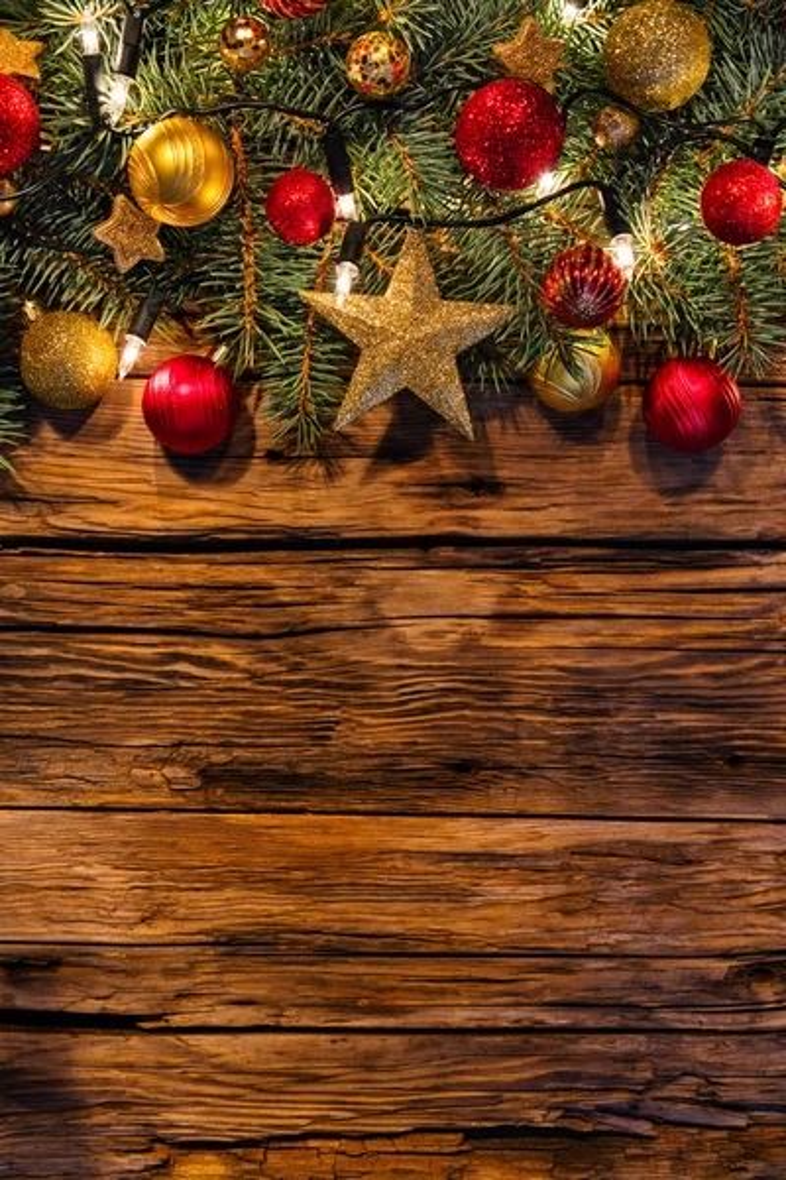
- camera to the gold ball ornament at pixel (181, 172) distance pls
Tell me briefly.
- Close to 93.0 centimetres.
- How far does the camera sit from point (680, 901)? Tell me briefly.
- Roughly 105.5 centimetres from the viewpoint.
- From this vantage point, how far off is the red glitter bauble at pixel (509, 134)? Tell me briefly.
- Close to 91.3 centimetres.
